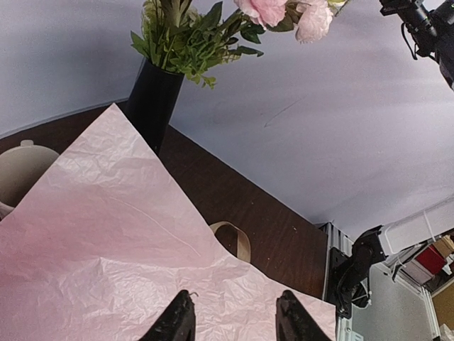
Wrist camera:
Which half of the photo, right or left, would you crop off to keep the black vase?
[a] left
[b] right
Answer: [b]
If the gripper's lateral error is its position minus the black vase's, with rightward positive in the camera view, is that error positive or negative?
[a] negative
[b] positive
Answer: [b]
